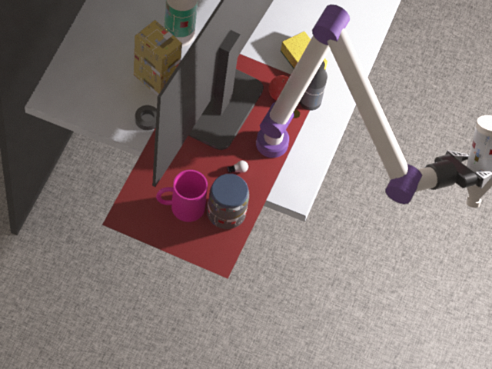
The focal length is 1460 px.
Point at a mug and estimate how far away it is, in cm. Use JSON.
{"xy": [187, 195], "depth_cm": 336.7}
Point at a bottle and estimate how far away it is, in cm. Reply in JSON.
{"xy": [480, 158], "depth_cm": 306.7}
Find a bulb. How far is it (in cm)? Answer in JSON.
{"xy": [237, 167], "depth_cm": 339.3}
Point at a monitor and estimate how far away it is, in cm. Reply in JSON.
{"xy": [209, 85], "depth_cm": 333.1}
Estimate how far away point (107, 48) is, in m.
3.548
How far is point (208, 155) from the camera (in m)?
3.428
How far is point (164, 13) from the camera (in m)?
3.513
